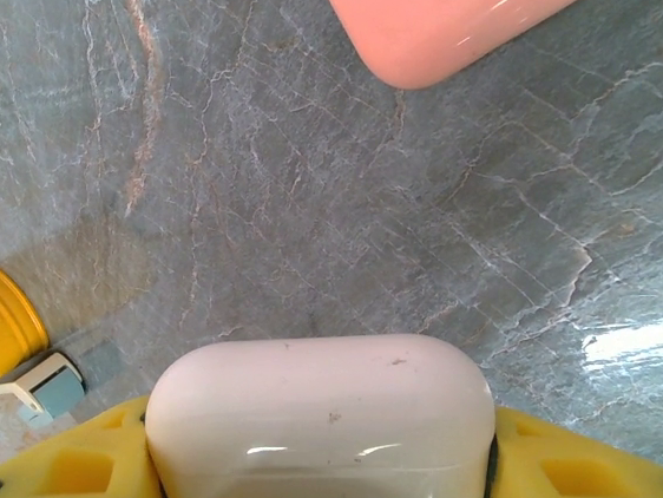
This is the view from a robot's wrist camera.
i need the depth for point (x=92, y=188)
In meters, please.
0.244 m.

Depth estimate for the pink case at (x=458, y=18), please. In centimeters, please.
9.3 cm.

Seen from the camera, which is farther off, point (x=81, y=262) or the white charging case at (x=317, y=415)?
Point (x=81, y=262).

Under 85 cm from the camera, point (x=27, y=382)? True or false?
True.

